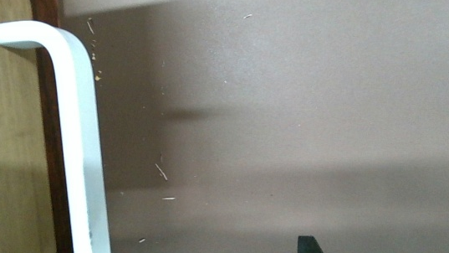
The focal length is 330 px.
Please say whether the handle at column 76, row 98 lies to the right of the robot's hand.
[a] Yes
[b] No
b
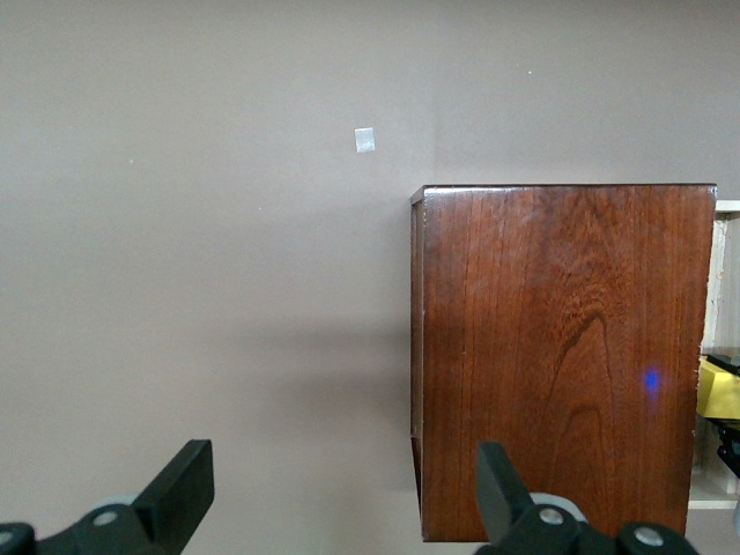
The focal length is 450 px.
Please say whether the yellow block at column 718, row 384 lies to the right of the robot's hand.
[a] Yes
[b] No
a
